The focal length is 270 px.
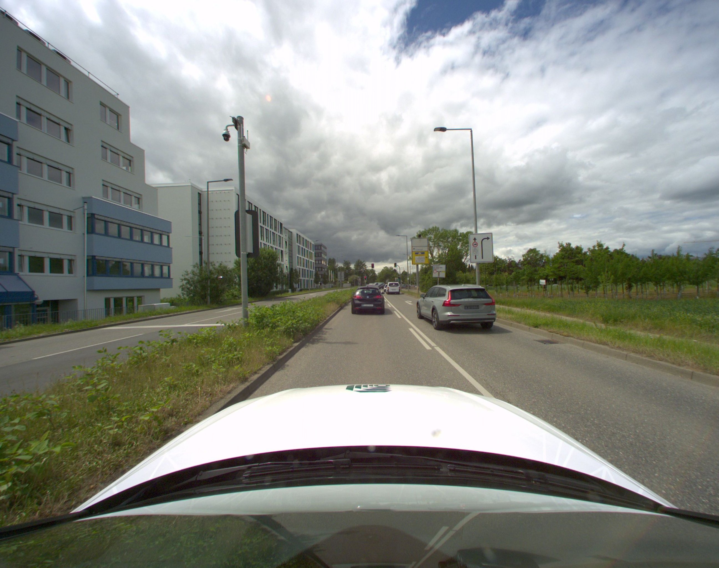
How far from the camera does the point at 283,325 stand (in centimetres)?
684

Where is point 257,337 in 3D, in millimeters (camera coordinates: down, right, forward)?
(1178, -2327, 5846)

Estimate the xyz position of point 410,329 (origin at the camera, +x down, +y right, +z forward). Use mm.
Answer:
(1522, 1479, 8755)

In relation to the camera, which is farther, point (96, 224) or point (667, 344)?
point (96, 224)

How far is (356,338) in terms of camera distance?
753 cm

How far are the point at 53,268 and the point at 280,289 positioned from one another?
140 feet

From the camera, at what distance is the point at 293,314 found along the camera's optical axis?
7.72m

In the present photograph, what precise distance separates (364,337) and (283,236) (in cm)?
6819

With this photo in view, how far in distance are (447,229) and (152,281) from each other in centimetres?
4564

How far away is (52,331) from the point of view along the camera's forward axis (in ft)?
33.2

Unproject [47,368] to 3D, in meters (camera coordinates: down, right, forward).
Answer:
(1.72, -6.44, 5.47)

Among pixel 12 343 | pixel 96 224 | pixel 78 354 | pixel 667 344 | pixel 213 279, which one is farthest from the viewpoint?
pixel 96 224

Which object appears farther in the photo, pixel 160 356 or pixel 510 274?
pixel 510 274

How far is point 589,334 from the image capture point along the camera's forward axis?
20.4ft

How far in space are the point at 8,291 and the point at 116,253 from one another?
29.7ft

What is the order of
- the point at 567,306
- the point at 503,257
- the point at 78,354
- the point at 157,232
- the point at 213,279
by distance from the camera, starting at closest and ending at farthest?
1. the point at 78,354
2. the point at 567,306
3. the point at 213,279
4. the point at 157,232
5. the point at 503,257

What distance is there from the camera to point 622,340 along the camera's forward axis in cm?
552

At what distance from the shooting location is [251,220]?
8.04 m

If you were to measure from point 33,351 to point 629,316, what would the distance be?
22.6m

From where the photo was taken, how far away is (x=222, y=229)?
4653 cm

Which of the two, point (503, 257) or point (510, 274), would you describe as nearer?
point (510, 274)

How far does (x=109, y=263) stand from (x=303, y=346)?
95.4 feet

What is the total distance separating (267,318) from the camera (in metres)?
7.01
